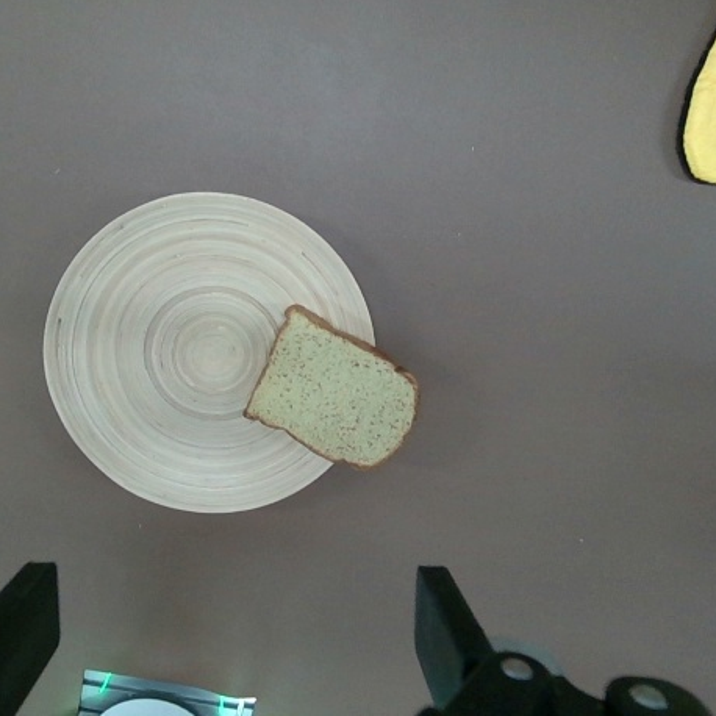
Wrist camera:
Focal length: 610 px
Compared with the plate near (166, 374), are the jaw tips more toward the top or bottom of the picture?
bottom

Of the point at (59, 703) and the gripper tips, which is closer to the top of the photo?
the gripper tips

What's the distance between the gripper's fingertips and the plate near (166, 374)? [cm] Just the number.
42.7

